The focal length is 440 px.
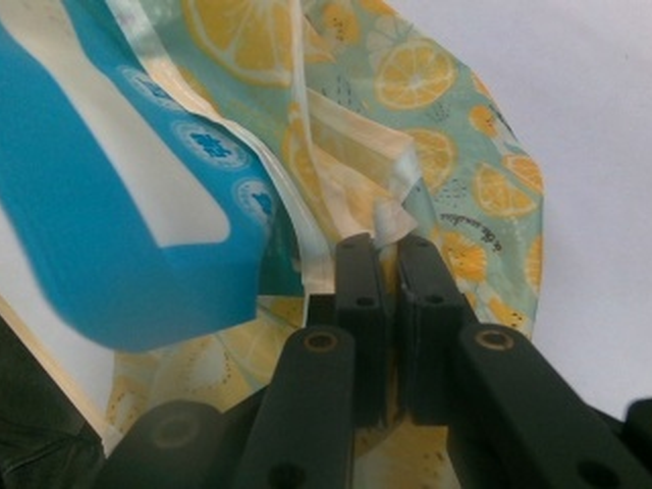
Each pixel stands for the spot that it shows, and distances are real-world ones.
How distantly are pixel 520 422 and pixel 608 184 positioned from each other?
27.3cm

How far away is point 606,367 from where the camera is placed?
10.00 inches

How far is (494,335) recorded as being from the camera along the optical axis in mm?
71

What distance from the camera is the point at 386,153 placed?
0.16 meters

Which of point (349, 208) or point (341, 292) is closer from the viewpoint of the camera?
point (341, 292)

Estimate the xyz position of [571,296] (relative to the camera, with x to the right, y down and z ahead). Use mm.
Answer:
(150, 32, 264)

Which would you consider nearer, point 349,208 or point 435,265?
point 435,265

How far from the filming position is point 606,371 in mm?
254

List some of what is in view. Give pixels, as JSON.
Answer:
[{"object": "blue package", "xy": [86, 223]}]

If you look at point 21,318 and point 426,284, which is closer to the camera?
point 426,284

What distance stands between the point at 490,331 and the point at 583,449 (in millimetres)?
26

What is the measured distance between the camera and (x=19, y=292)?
0.35 meters

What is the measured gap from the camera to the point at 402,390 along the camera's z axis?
0.278 feet

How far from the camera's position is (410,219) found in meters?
0.14

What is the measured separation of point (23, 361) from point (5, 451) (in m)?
0.09

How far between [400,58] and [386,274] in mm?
211

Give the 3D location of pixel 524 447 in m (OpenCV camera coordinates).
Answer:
(0.022, 0.023, 0.049)

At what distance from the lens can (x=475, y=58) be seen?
0.30m
